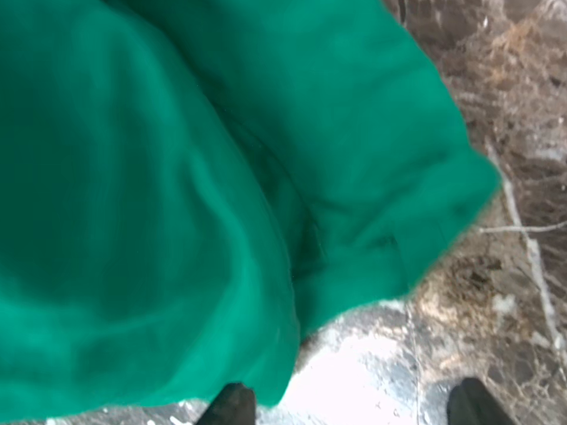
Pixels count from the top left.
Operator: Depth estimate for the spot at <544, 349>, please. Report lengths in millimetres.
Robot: approximately 145 millimetres
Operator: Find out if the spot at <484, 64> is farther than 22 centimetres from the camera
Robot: no
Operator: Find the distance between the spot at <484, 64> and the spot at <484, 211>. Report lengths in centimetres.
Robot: approximately 5.7 centimetres
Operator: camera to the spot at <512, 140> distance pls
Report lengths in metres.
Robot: approximately 0.146 metres
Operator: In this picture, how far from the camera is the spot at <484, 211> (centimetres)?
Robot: approximately 15.1 centimetres
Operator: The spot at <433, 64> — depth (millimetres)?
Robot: approximately 156 millimetres
